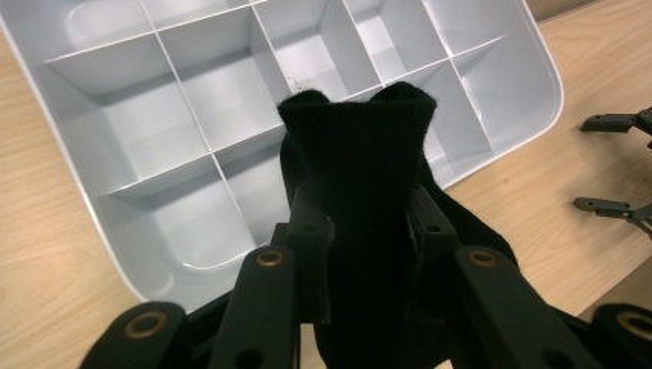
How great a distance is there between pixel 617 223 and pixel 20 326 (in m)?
0.53

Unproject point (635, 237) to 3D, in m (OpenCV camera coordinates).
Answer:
(0.335, 0.057, 0.358)

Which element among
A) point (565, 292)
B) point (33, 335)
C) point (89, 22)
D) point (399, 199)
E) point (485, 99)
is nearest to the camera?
point (399, 199)

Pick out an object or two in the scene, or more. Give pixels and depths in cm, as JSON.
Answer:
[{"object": "grey divided tray", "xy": [94, 154], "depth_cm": 18.9}]

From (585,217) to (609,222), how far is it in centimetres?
3.4

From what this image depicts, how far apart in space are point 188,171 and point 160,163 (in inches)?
1.60

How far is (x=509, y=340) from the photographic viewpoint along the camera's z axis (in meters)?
0.05

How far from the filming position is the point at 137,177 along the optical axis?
231 mm

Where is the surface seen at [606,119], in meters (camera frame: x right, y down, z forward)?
(0.276, -0.065, 0.325)

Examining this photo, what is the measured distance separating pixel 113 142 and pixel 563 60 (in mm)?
436

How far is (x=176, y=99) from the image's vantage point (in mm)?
244

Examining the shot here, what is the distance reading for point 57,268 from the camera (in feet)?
0.71

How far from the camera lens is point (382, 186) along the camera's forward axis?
0.269 feet

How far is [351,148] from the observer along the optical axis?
0.08 meters

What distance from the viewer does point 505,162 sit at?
322 mm

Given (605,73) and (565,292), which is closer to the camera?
(565,292)

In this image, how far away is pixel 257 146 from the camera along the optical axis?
237 millimetres

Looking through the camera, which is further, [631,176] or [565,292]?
[631,176]
